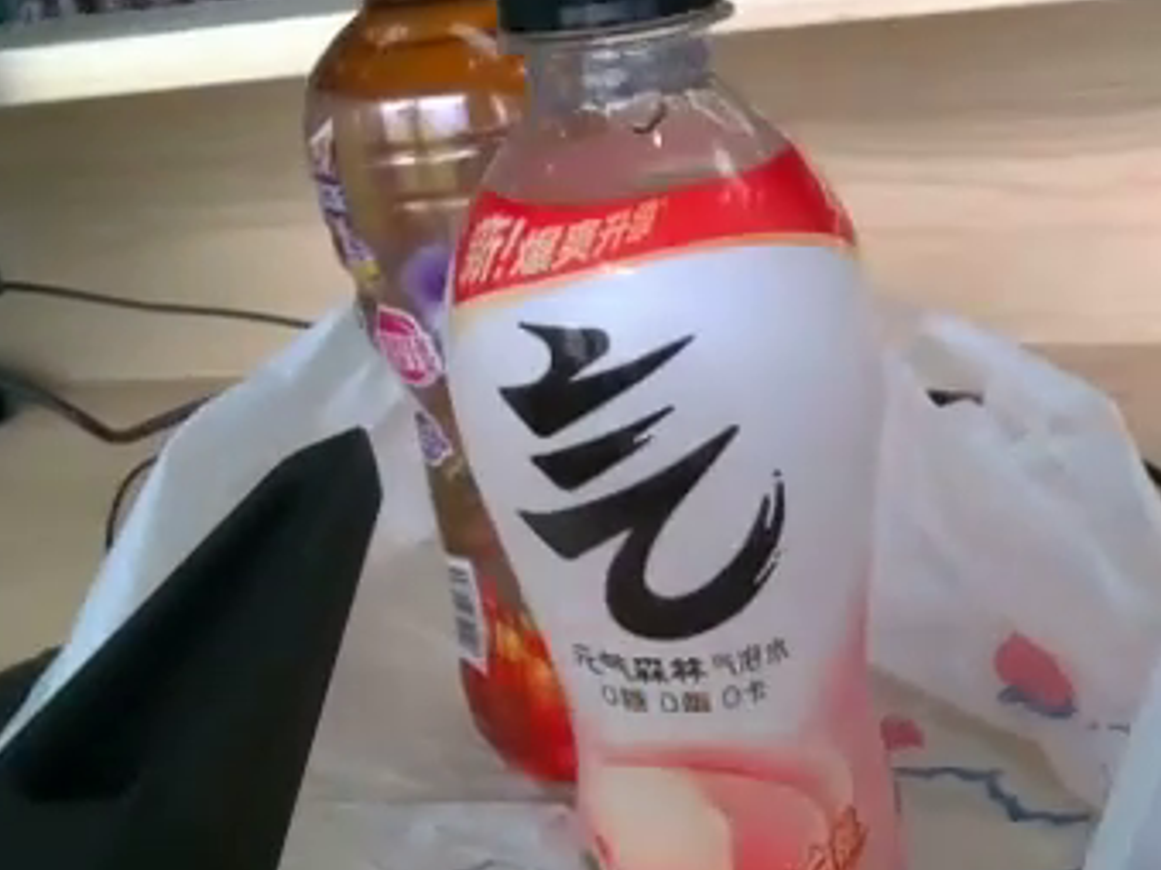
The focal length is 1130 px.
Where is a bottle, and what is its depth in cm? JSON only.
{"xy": [662, 347], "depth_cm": 14.0}
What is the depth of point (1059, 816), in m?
0.273
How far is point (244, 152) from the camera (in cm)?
50.6
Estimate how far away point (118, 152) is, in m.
0.514
